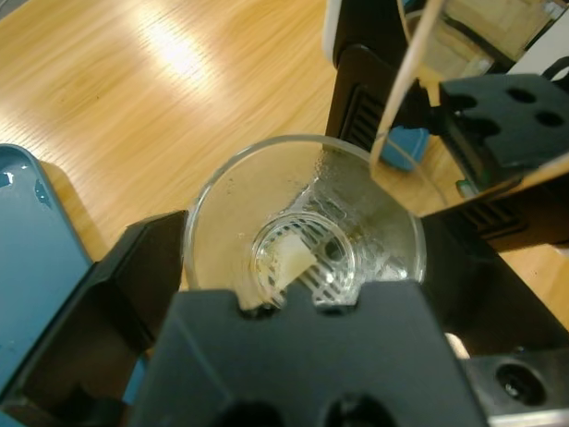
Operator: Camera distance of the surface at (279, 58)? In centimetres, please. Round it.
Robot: approximately 24 centimetres
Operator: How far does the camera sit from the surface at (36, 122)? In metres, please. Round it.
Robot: approximately 0.22 metres
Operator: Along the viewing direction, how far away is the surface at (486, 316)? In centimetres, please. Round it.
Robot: approximately 7 centimetres
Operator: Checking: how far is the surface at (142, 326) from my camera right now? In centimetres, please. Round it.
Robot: approximately 8 centimetres
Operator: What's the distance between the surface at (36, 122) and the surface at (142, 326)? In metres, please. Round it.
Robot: approximately 0.23 metres
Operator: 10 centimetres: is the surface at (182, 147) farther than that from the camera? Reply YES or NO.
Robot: YES
